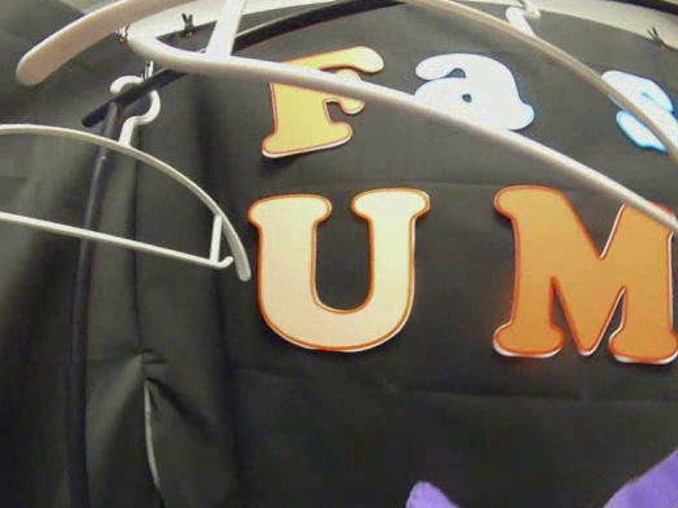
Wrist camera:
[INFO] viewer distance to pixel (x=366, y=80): 78 cm.
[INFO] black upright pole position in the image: (x=77, y=385)
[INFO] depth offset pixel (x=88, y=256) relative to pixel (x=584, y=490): -21 cm.
